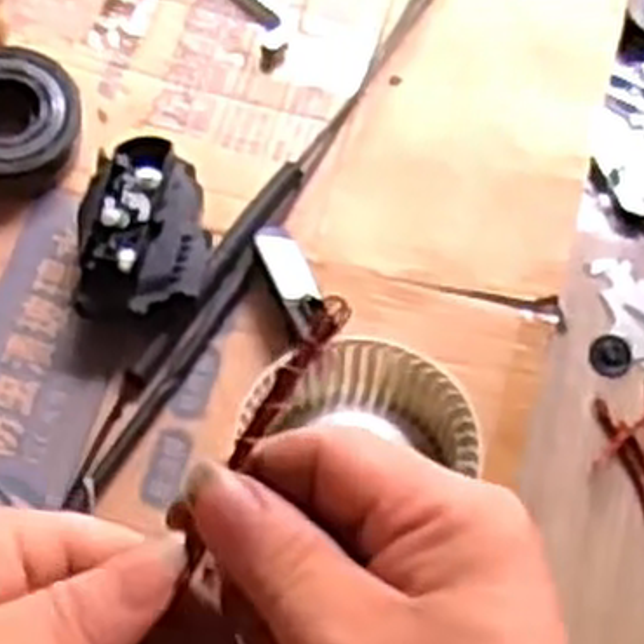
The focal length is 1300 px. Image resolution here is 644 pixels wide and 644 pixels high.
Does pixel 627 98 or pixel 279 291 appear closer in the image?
pixel 279 291

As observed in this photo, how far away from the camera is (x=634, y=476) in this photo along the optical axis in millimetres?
879

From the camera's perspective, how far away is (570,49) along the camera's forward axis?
986mm

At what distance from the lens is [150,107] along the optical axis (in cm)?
97.0

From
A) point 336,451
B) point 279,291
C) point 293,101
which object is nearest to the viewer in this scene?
point 336,451

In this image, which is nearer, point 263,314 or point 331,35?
point 263,314

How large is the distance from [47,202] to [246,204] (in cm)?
14.1

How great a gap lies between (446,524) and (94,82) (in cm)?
74.4

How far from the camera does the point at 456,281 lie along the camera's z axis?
904 millimetres

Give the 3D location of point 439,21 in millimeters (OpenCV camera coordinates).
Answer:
(86, -223, 1013)

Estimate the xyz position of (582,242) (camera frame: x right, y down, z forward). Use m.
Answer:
(0.185, -0.055, 0.967)

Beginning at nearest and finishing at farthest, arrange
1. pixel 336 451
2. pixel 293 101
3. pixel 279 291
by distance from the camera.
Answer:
pixel 336 451, pixel 279 291, pixel 293 101

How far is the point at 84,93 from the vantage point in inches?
38.21

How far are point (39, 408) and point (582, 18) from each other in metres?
0.491

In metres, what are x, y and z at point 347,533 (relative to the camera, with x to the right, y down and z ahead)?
(0.006, 0.050, 0.307)

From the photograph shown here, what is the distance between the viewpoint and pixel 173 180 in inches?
34.45

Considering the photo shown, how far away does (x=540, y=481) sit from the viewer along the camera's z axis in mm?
858

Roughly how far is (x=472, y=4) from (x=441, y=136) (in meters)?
0.121

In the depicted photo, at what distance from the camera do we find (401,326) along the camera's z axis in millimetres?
880

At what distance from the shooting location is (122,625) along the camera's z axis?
292mm

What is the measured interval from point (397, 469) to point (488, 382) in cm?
56.0

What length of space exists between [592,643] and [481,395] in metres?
0.171

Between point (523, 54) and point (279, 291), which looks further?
point (523, 54)
